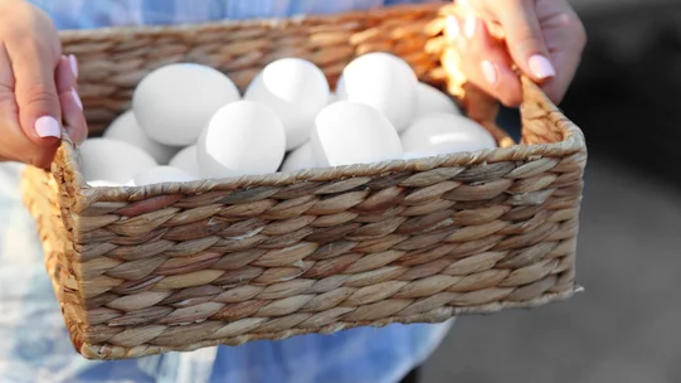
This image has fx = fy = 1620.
Q1. Report the depth value at the white egg near <180, 101>. (in centimeters) Return JSON.
A1. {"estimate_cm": 91.7}

Q2. What is the longest measurement of the wicker basket near <302, 214>? (in centimeters) Return JSON.
A2. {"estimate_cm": 27.3}

Q3. How wide is the white egg near <180, 101>, for grasping purposes? (in centimeters) Return JSON.
A3. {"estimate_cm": 4.5}

